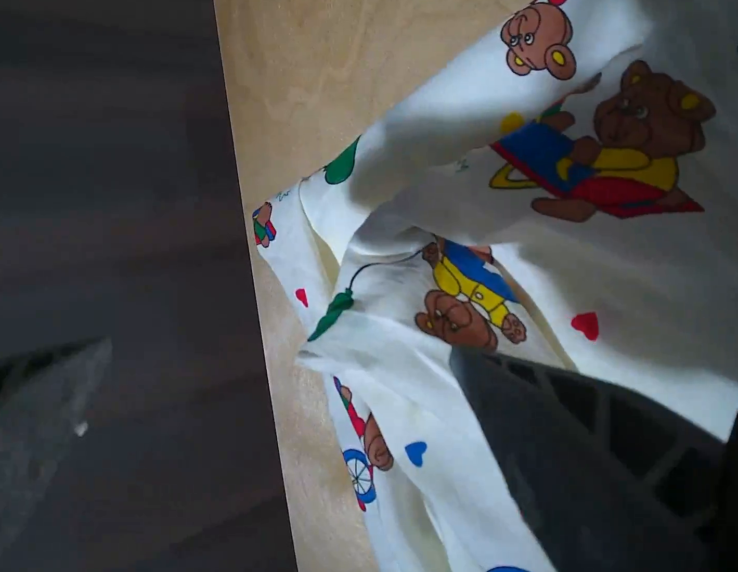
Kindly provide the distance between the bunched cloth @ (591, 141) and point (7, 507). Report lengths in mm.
139 millimetres
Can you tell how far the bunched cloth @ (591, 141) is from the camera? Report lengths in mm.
120 millimetres
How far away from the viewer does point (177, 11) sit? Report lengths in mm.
793 millimetres
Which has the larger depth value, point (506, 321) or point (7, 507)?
point (506, 321)
